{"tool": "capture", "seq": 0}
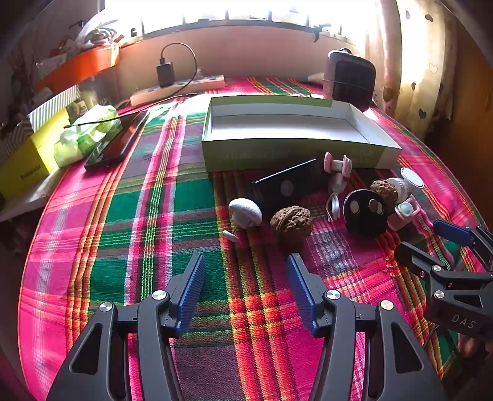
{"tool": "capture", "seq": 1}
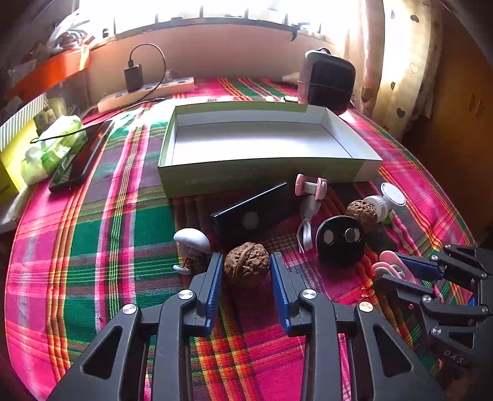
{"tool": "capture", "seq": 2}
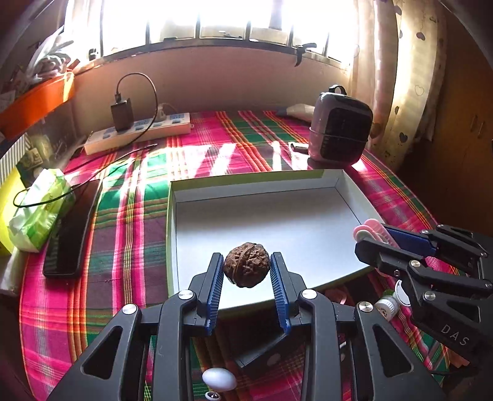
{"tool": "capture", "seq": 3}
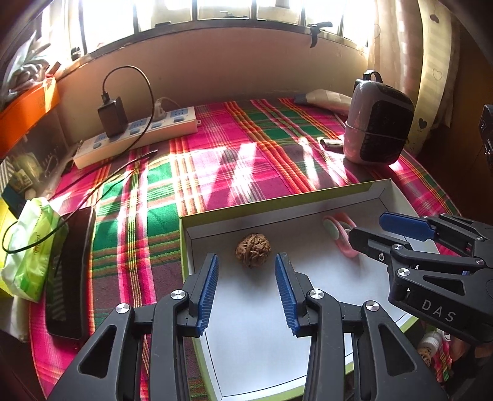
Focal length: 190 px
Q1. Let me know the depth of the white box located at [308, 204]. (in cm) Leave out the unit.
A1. 17.6

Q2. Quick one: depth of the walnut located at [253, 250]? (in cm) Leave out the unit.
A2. 14.3

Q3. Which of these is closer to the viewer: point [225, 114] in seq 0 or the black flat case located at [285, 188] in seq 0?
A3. black flat case located at [285, 188] in seq 0

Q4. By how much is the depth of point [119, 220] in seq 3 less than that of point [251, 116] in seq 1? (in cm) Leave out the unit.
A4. 7.5

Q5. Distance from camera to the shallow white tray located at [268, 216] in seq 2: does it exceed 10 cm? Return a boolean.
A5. true

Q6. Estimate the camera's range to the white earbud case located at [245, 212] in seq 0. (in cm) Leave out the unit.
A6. 12.9

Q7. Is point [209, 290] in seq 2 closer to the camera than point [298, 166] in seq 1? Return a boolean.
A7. true

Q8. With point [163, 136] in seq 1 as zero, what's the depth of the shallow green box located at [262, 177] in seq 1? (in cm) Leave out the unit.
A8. -6.7

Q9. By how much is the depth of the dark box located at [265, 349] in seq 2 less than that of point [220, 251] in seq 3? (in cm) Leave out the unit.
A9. 5.8

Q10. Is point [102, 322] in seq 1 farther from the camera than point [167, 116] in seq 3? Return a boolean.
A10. false

